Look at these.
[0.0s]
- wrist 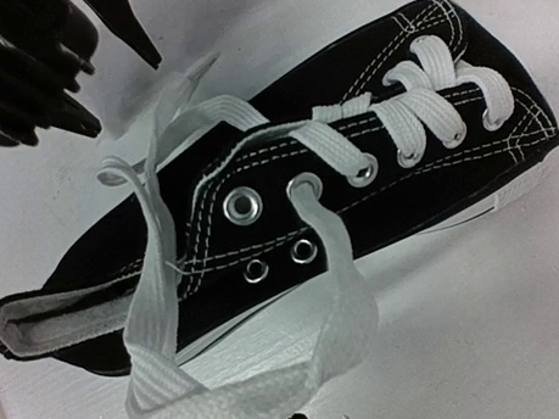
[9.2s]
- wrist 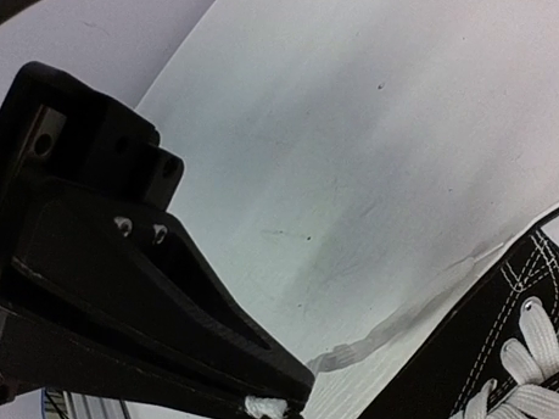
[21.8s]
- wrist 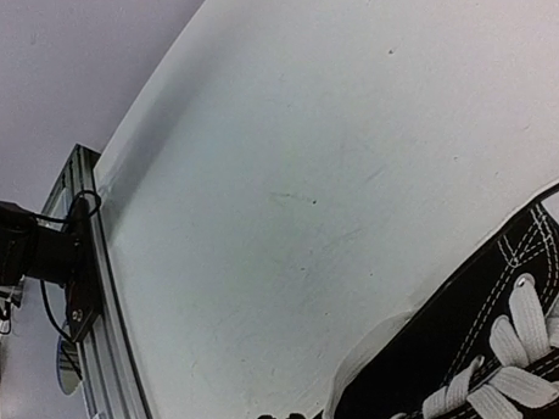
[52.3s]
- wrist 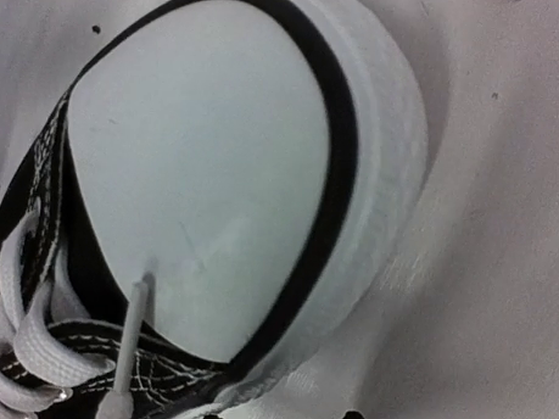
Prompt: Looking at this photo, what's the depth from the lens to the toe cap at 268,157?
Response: 66 mm

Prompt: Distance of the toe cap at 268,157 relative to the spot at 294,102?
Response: 10 mm

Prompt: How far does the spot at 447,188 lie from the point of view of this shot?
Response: 85 mm

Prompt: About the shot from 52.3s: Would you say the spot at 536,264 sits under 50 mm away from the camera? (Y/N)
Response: N

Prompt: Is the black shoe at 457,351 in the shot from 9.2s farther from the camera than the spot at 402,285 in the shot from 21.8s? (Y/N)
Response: N

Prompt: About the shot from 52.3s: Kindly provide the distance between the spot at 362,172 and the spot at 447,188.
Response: 30 mm

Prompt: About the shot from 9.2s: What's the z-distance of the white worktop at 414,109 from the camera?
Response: 244 mm

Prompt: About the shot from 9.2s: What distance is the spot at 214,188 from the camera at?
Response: 346 mm

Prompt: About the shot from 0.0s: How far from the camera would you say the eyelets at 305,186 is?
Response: 109 mm

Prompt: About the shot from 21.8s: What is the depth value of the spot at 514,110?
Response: 187 mm

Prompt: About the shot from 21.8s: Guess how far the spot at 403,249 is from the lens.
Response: 209 mm

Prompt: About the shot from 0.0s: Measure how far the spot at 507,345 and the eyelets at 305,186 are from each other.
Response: 103 mm

